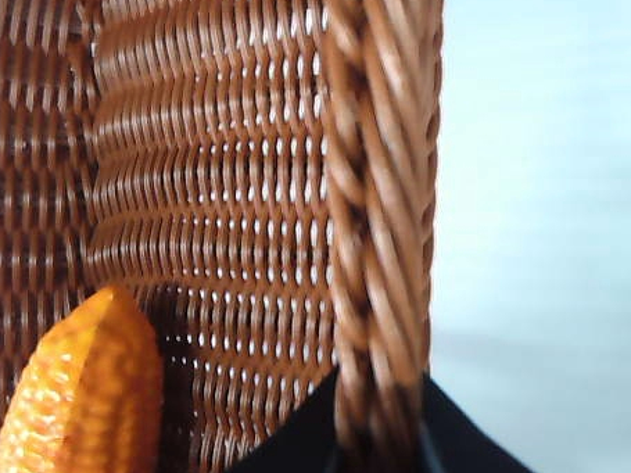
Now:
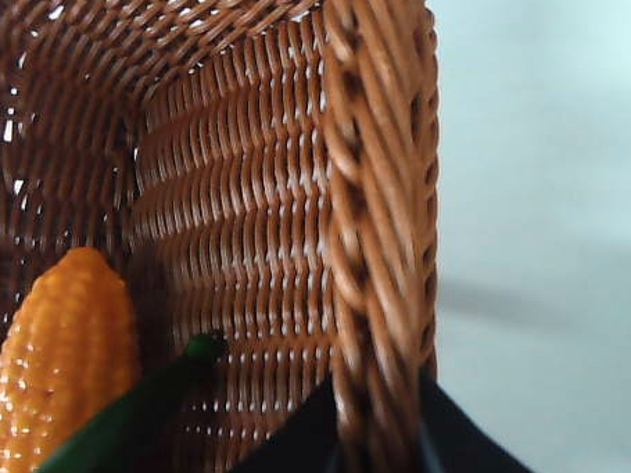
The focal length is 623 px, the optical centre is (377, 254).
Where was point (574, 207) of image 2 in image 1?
[444, 260]
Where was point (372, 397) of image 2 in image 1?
moved
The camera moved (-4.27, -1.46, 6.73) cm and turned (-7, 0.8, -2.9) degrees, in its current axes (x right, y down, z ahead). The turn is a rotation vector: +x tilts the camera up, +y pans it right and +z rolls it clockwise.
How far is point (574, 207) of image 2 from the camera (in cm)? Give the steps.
Match in image 1: (444, 260)
Lens distortion: small
Corrected for the turn = (444, 260) rotated by (7, -0.8, 2.9) degrees = (437, 187)
Parallax in x = 437 − 574 = -137 px
Pixels from centre = 437 − 377 = 60 px
Depth = (focal length × move right − pixels from centre × move ahead) ÷ parallax = (623 × (-4.27) − 60 × 6.73) ÷ (-137) = (-2660.21 − 403.8) ÷ (-137) = -3064.01 ÷ (-137) = 22.4 cm
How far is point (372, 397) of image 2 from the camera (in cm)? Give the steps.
Match in image 1: it moved, so can't triangulate
Estimated depth ≈ 9.9 cm
